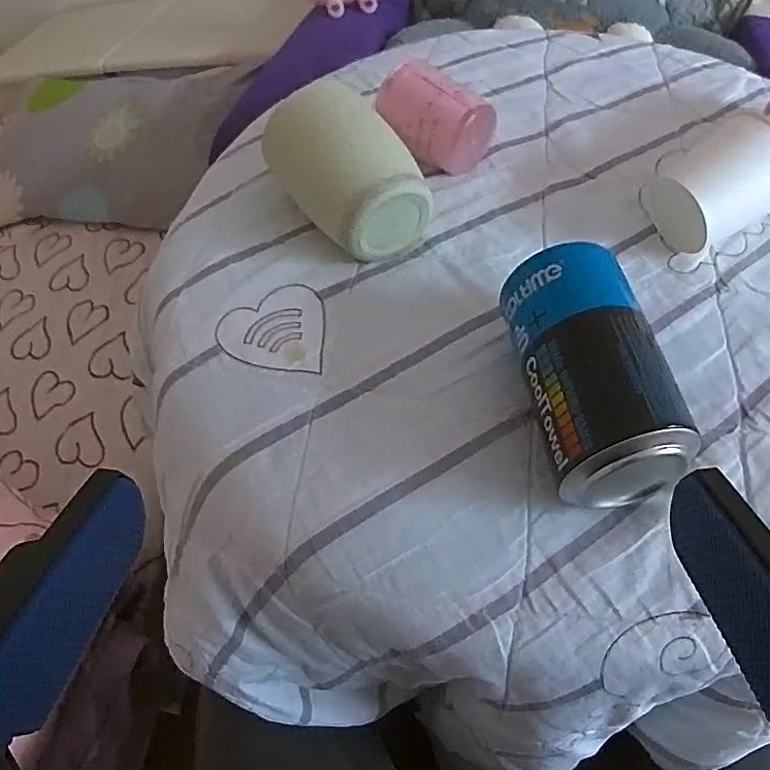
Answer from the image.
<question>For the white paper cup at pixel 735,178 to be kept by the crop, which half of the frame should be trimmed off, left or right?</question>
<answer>left</answer>
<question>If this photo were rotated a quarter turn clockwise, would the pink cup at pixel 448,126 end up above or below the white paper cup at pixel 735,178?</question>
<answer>above</answer>
